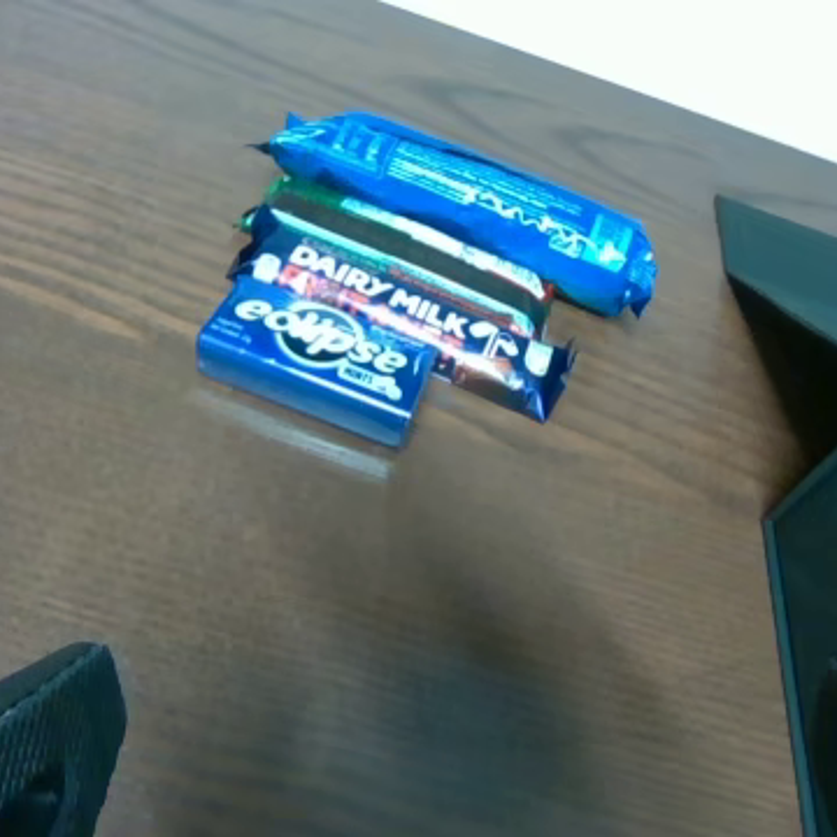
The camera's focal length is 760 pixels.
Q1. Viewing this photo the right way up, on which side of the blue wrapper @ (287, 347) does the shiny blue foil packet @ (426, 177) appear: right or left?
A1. right

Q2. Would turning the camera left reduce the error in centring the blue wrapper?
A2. yes

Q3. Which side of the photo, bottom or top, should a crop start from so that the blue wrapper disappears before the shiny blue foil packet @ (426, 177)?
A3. bottom

